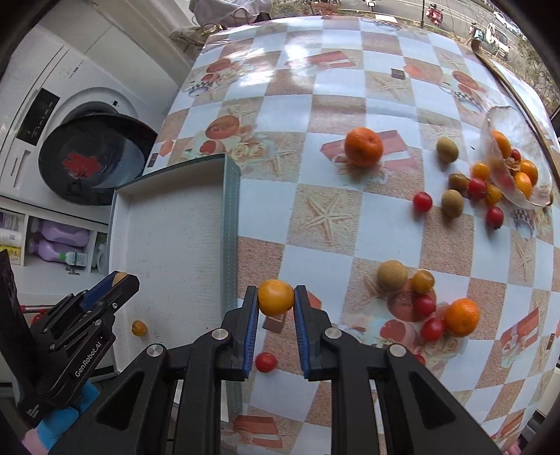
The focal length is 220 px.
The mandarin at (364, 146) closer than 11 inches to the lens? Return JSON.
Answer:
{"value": true}
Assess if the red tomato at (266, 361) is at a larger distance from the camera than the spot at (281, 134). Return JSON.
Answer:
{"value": false}
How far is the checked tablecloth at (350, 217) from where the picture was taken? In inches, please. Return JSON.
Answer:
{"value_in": 7.6}
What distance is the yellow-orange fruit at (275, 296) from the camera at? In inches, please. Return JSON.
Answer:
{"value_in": 4.2}
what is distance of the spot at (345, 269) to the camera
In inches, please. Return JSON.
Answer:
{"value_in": 7.4}
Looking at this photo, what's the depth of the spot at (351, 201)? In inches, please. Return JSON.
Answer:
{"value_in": 7.6}
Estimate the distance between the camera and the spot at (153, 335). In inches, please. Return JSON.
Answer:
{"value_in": 9.2}
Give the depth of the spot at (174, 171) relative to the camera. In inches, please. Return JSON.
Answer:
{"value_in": 9.3}
